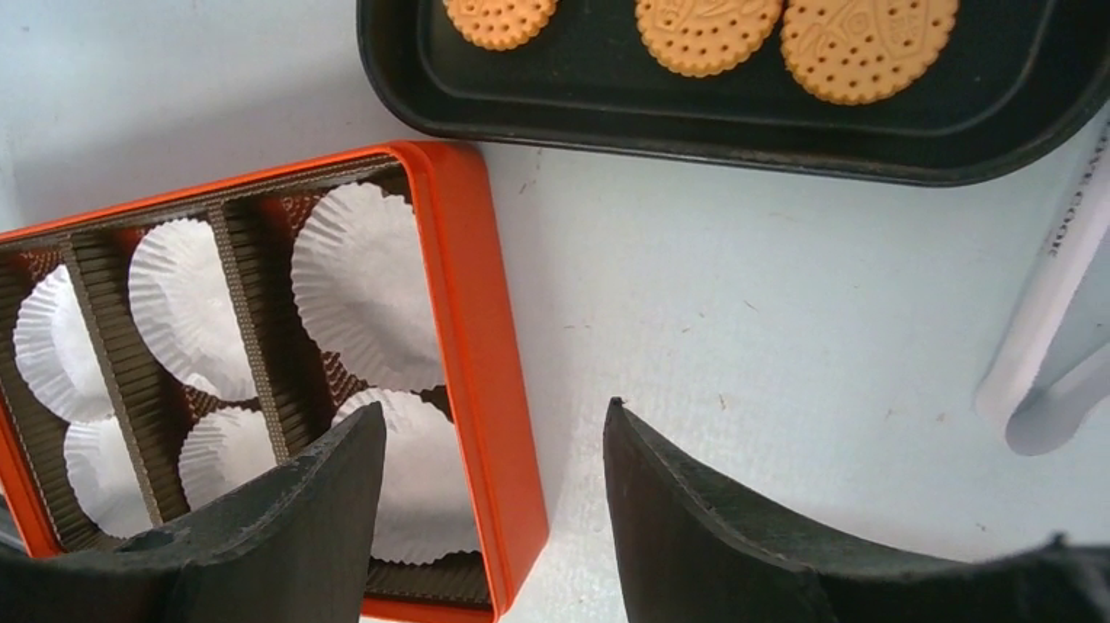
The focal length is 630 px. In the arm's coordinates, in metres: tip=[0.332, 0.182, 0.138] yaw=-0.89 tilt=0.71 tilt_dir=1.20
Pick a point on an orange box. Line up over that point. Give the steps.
Orange box: at (436, 170)
Spot straight below the gripper: (614, 310)
Gap right in the image ≈ -0.056 m
Gap up in the image ≈ 0.056 m
Image right, in the arm's axes = (cos(yaw), sin(yaw)) = (cos(-0.89), sin(-0.89)) = (0.629, -0.777)
Image up, in the arm's axes = (-sin(yaw), cos(yaw)) = (0.777, 0.629)
Move = gap right × image right + gap up × image up = -0.056 × (0.629, -0.777) + 0.056 × (0.777, 0.629) = (0.008, 0.079) m
Target = tip + move = (0.332, 0.182) + (0.008, 0.079) = (0.340, 0.261) m
Length of the move = √(0.008² + 0.079²) = 0.079 m
Lined up before moving (within 0.02 m)? 0.079 ≥ 0.02, so no
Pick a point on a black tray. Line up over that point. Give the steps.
Black tray: at (577, 90)
Spot straight below the gripper: (614, 310)
Gap right in the image ≈ -0.017 m
Gap up in the image ≈ 0.086 m
Image right, in the arm's axes = (cos(yaw), sin(yaw)) = (cos(-0.89), sin(-0.89)) = (0.629, -0.777)
Image up, in the arm's axes = (-sin(yaw), cos(yaw)) = (0.777, 0.629)
Move = gap right × image right + gap up × image up = -0.017 × (0.629, -0.777) + 0.086 × (0.777, 0.629) = (0.056, 0.067) m
Target = tip + move = (0.332, 0.182) + (0.056, 0.067) = (0.388, 0.249) m
Length of the move = √(0.056² + 0.067²) = 0.087 m
Lined up before moving (within 0.02 m)? 0.087 ≥ 0.02, so no
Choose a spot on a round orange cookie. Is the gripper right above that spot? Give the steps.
Round orange cookie: at (859, 44)
Spot straight below the gripper: (614, 310)
Gap right in the image ≈ 0.077 m
Gap up in the image ≈ 0.095 m
Image right, in the arm's axes = (cos(yaw), sin(yaw)) = (cos(-0.89), sin(-0.89)) = (0.629, -0.777)
Image up, in the arm's axes = (-sin(yaw), cos(yaw)) = (0.777, 0.629)
Move = gap right × image right + gap up × image up = 0.077 × (0.629, -0.777) + 0.095 × (0.777, 0.629) = (0.122, 0.000) m
Target = tip + move = (0.332, 0.182) + (0.122, 0.000) = (0.454, 0.182) m
Length of the move = √(0.122² + 0.000²) = 0.122 m
Lined up (within 0.02 m)? 0.122 ≥ 0.02, so no
